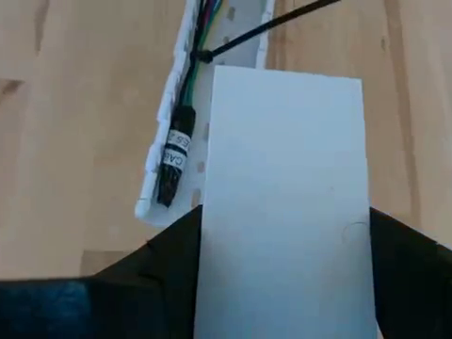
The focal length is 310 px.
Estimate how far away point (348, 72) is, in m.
0.245
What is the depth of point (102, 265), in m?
0.173
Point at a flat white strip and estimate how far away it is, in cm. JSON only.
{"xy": [282, 169], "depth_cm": 8.9}
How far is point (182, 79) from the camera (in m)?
0.208
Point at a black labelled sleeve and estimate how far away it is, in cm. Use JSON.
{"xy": [176, 150], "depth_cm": 18.4}
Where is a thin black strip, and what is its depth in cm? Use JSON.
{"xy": [279, 21], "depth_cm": 24.1}
